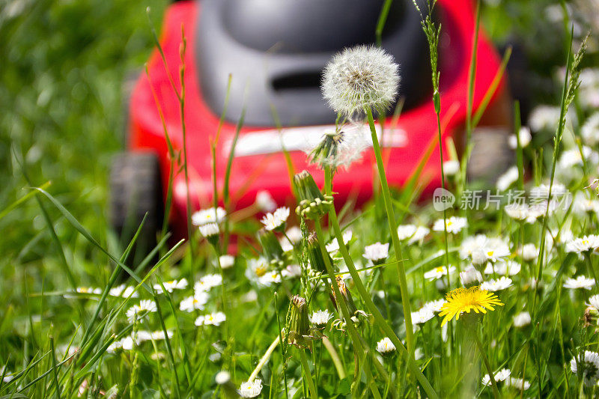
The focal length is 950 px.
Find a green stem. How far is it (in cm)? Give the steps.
Location: (393, 238)
Endpoints: (368, 108), (411, 357)
Apparent span = √((411 − 368)² + (357 − 108)²) = 253 px
Actual span ≈ 15.3 cm
Depth = focal length × actual span ÷ apparent span = 950 × 15.3 ÷ 253 = 57.5 cm
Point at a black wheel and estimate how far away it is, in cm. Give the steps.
Location: (136, 200)
Endpoints: (134, 153), (138, 260)
Apparent span = √((138 − 134)² + (260 − 153)²) = 107 px
Actual span ≈ 13.7 cm
Depth = focal length × actual span ÷ apparent span = 950 × 13.7 ÷ 107 = 121.6 cm
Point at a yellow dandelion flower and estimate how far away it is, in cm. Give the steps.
Location: (468, 302)
Endpoints: (441, 308), (496, 296)
Apparent span = √((496 − 441)² + (308 − 296)²) = 56 px
Actual span ≈ 3.4 cm
Depth = focal length × actual span ÷ apparent span = 950 × 3.4 ÷ 56 = 57.7 cm
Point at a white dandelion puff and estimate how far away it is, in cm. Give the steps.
Location: (360, 80)
Endpoints: (323, 92), (397, 68)
Apparent span = √((397 − 323)² + (92 − 68)²) = 78 px
Actual span ≈ 4.6 cm
Depth = focal length × actual span ÷ apparent span = 950 × 4.6 ÷ 78 = 56.0 cm
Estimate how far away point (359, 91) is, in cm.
55.3
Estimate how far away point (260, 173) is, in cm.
115.4
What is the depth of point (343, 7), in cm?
125.6
